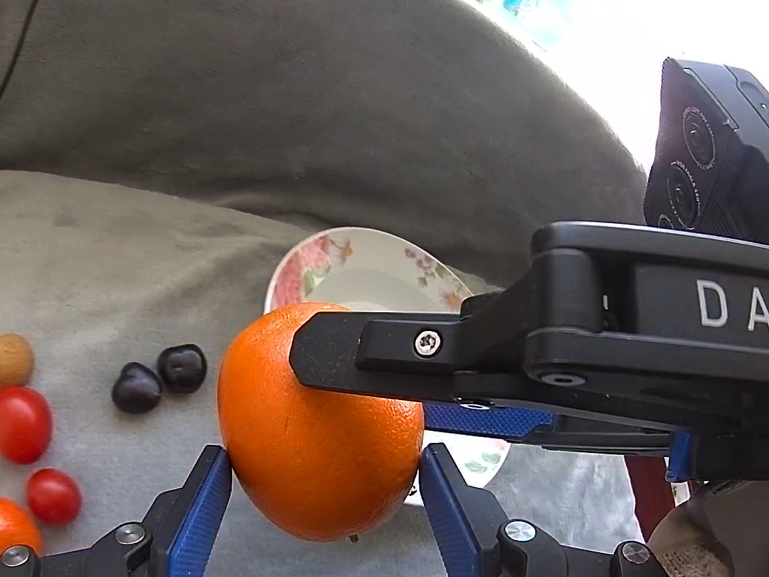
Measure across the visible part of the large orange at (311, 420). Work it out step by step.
Real size ~ 6.8 cm
Edges: (242, 331), (387, 519)
Apparent size = sqrt((387 - 242)**2 + (519 - 331)**2) = 237 px
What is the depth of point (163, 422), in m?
0.18
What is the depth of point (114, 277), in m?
0.20
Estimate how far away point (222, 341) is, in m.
0.22
